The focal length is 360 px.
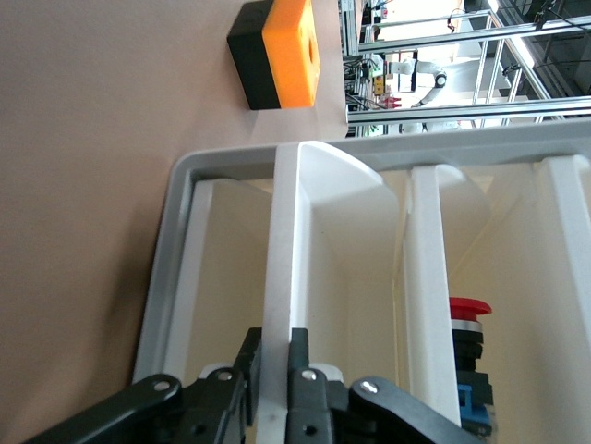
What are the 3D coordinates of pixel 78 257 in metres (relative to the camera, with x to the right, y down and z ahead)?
(-0.095, 0.014, 0.154)

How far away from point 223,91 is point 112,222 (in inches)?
6.52

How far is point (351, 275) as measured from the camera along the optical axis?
0.338 meters

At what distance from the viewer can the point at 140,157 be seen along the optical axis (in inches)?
7.65

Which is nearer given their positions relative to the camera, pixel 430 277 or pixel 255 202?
pixel 430 277

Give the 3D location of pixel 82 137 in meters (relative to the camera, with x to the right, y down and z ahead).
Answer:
(-0.095, -0.039, 0.156)

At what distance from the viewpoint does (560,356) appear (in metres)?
0.167

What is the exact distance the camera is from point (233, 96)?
31.5cm

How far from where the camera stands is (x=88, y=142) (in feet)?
0.522

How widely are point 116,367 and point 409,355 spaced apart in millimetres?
146

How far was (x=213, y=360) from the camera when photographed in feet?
0.682

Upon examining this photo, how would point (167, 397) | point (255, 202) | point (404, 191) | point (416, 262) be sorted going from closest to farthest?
point (167, 397), point (416, 262), point (404, 191), point (255, 202)

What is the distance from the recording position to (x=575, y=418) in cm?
15.6

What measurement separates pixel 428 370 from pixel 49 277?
0.537ft

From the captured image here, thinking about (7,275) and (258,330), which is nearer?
(7,275)

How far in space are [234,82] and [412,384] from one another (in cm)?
27.2

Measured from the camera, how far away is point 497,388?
20.0 centimetres

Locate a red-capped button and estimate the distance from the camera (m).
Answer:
(471,315), 0.193 m
